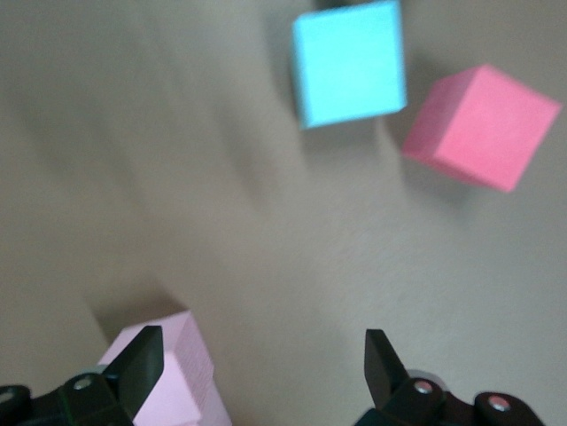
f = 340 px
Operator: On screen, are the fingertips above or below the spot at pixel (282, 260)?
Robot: below
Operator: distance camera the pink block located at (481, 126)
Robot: 21.2 cm
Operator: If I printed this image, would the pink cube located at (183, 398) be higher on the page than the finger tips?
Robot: no
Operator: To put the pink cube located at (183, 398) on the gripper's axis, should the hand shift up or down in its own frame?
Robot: down
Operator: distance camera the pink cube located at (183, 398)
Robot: 24.6 cm
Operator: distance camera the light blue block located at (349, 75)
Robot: 20.3 cm
